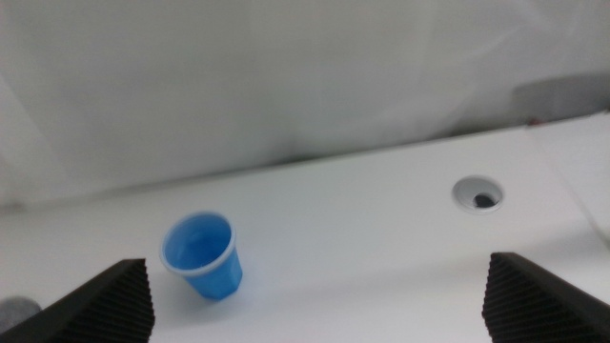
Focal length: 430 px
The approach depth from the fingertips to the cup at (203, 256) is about 29.8 cm.
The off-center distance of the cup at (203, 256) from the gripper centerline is 11.4 cm left.
